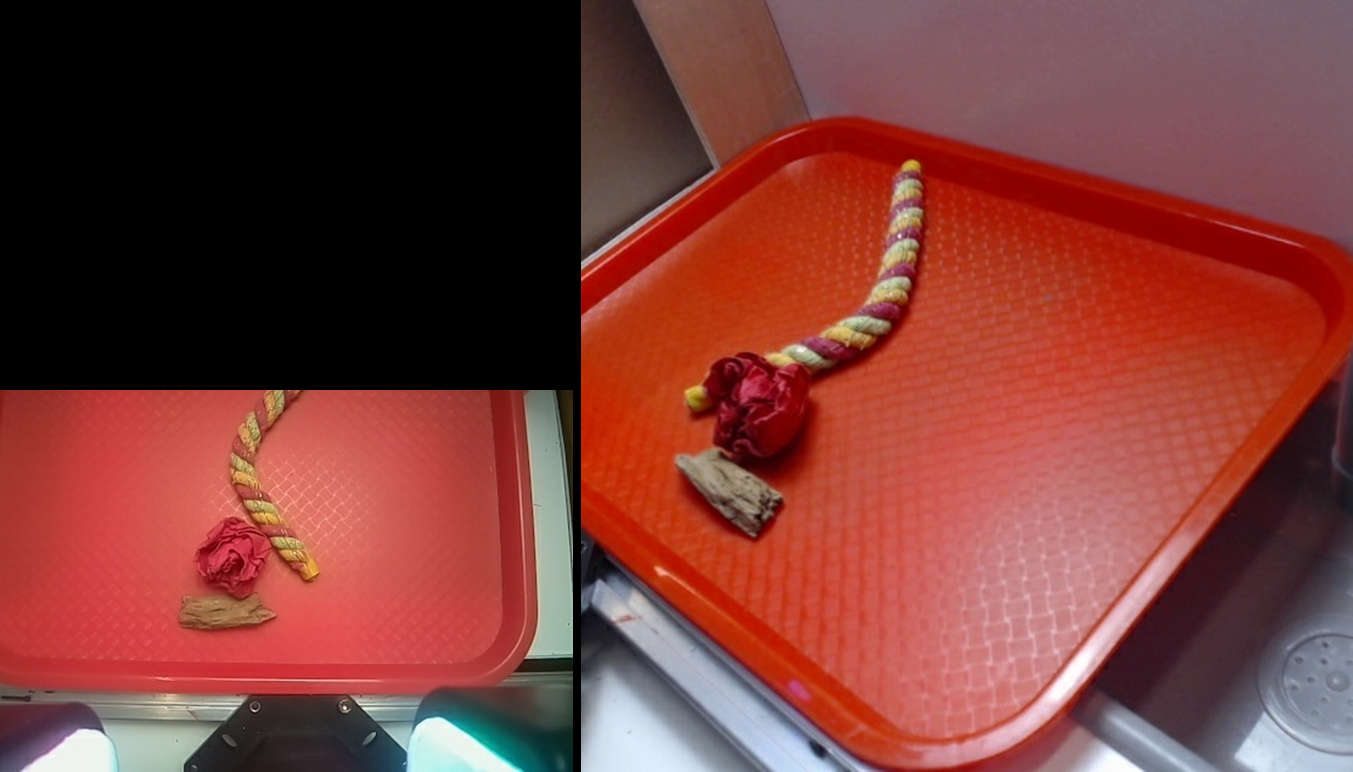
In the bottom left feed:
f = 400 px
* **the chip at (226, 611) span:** 0.06 m.
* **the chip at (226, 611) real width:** 0.02 m.
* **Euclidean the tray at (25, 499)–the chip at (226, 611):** 0.17 m.
